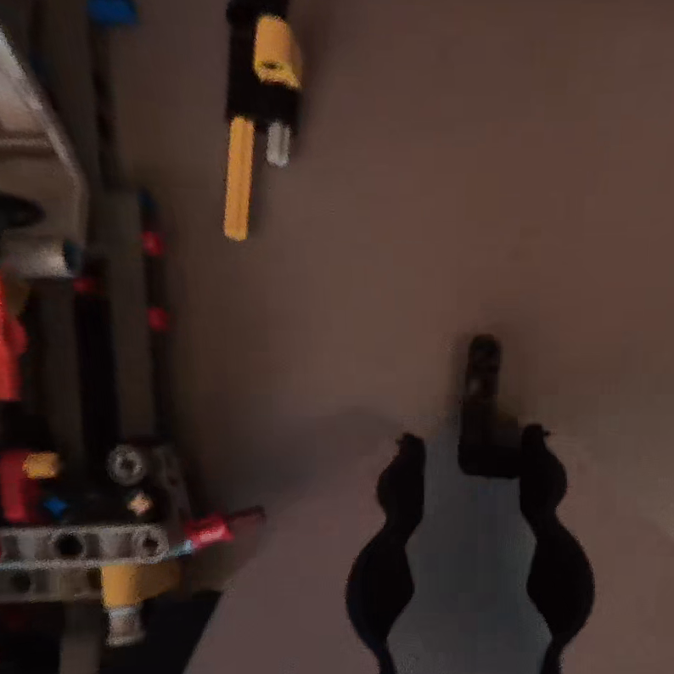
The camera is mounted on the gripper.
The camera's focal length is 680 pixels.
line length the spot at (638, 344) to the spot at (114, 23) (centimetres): 13.5
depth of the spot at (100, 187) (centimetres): 17.2
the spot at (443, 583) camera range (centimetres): 15.2
